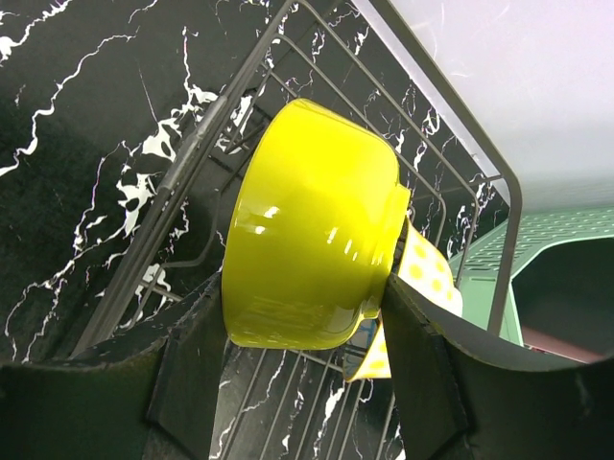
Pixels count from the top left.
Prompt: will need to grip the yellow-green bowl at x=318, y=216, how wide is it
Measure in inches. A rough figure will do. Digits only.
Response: 2

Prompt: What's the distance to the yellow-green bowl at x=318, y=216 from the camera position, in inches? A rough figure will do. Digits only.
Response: 5

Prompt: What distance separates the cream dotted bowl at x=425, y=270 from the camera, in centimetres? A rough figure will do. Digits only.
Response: 23

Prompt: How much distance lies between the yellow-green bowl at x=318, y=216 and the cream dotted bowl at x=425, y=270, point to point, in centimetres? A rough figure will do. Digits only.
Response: 13

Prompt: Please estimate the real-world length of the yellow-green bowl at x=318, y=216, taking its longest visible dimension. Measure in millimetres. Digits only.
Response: 87

